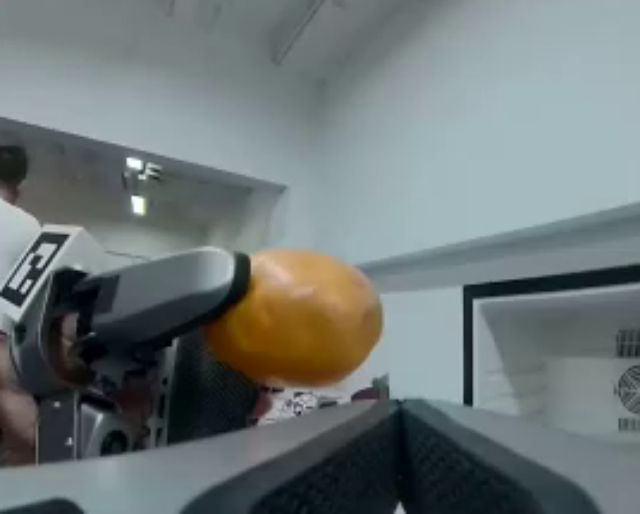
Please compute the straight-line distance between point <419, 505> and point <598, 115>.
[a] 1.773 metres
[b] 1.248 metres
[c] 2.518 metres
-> [b]
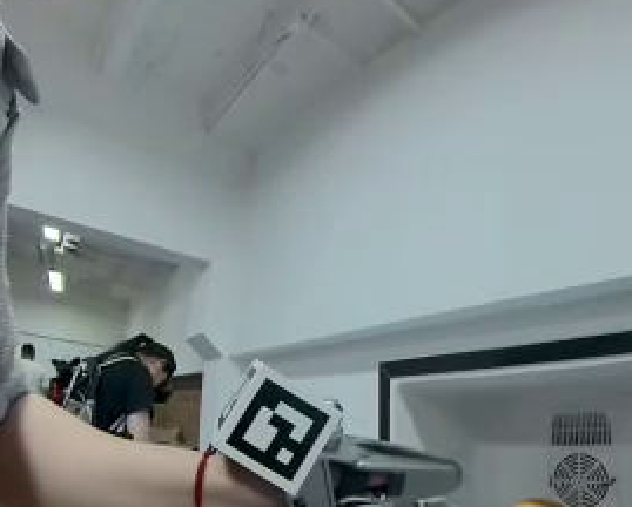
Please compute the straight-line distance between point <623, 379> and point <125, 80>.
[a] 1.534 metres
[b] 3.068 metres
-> [b]
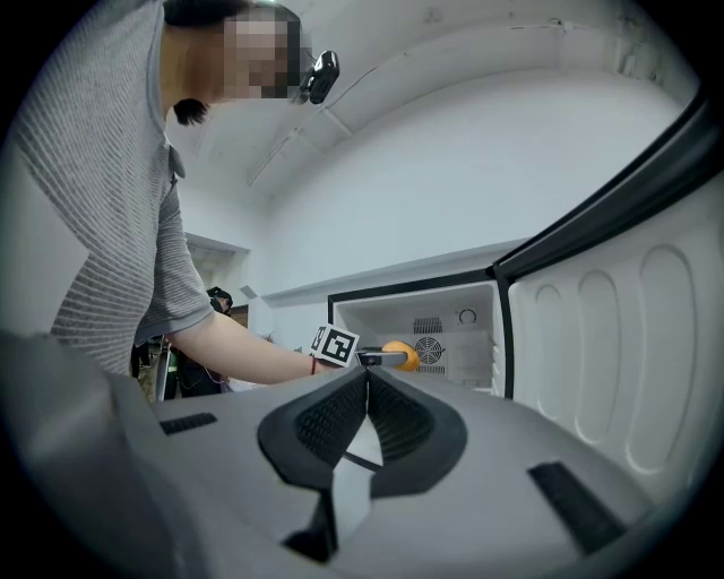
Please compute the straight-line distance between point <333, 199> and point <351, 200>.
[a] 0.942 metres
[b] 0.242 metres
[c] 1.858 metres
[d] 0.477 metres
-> [b]
